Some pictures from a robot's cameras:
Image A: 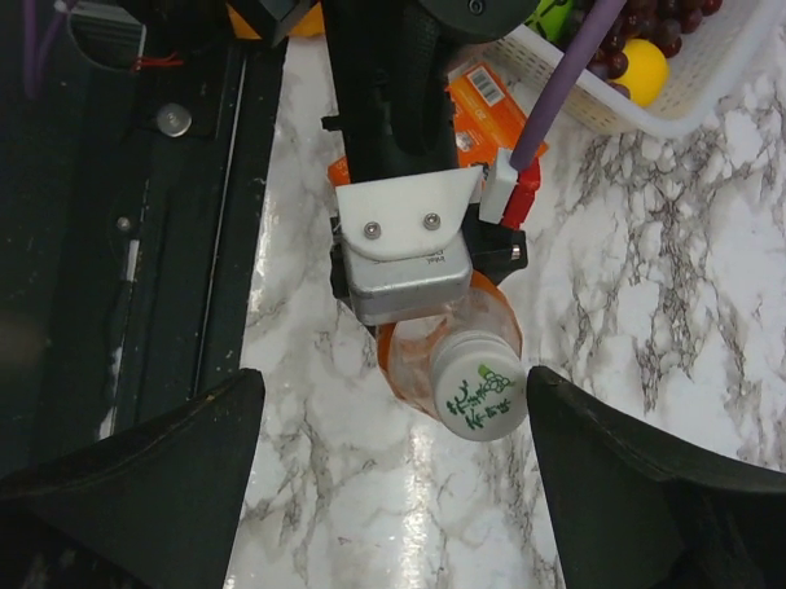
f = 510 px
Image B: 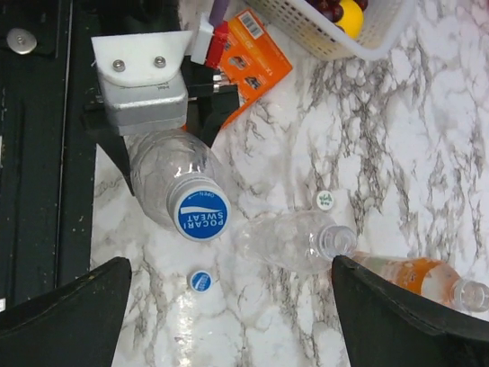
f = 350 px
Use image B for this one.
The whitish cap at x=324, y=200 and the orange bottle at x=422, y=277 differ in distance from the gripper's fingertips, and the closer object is the orange bottle.
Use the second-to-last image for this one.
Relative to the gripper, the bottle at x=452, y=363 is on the right.
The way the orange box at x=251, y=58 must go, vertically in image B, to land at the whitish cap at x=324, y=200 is down.
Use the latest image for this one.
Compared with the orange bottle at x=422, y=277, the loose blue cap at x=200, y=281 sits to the left in the photo.
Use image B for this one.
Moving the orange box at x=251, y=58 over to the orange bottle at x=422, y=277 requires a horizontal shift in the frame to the right.
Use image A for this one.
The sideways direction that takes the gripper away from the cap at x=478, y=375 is left.
